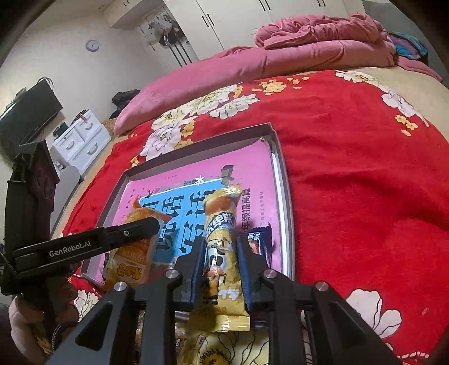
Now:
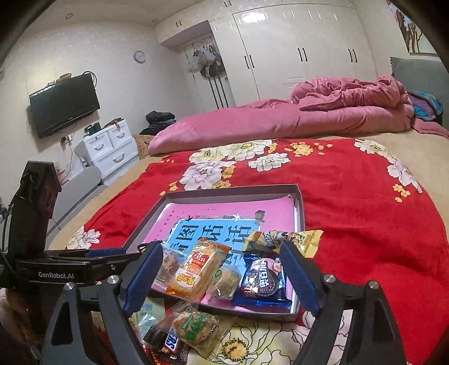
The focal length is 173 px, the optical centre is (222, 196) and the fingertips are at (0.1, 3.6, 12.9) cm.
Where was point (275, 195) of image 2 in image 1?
[244, 142]
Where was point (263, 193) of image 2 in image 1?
[228, 143]
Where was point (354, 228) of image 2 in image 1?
[362, 172]
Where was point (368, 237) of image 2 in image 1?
[383, 183]
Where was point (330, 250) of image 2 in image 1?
[333, 208]
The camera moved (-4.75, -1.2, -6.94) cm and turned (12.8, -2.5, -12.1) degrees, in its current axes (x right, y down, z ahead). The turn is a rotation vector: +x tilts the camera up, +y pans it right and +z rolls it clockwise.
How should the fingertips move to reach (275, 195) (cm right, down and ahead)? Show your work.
Same point in image 1: (244, 142)
Lens distortion: small
Without the rotation = (244, 142) rotated by (-12.8, 2.5, 12.1) degrees = (257, 188)
Shift in x = 257 − 275 = -18 px
Pixels from centre = 257 − 222 = 35 px
Depth = (focal length × move right − pixels from centre × move ahead) ÷ shift = (173 × (-4.75) − 35 × (-6.94)) ÷ (-18) = (-821.75 − (-242.9)) ÷ (-18) = -578.85 ÷ (-18) = 32.2 cm
Right of the camera ≈ 10.2 cm
Down from the camera ≈ -0.3 cm
From the fingertips = (right, down, depth) − fingertips = (10.2, -0.3, 32.2) − (0.1, 3.6, 12.9) = (10.1, -3.9, 19.3) cm
Between the fingers? no
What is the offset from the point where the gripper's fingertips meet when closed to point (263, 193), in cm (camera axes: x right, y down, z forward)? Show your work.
Same point in image 1: (228, 143)
Lens distortion: small
Without the rotation = (228, 143) rotated by (-12.8, 2.5, 12.1) degrees = (242, 186)
Shift in x = 242 − 263 = -21 px
Pixels from centre = 242 − 222 = 20 px
Depth = (focal length × move right − pixels from centre × move ahead) ÷ shift = (173 × (-4.75) − 20 × (-6.94)) ÷ (-21) = (-821.75 − (-138.8)) ÷ (-21) = -682.95 ÷ (-21) = 32.5 cm
Right of the camera = (x − centre x) × depth ÷ focal length = (263 − 222) × 32.5 ÷ 173 = 7.7 cm
Down from the camera = (y − centre y) × depth ÷ focal length = (193 − 196) × 32.5 ÷ 173 = -0.6 cm
From the fingertips = (right, down, depth) − fingertips = (7.7, -0.6, 32.5) − (0.1, 3.6, 12.9) = (7.6, -4.2, 19.6) cm
Between the fingers? no
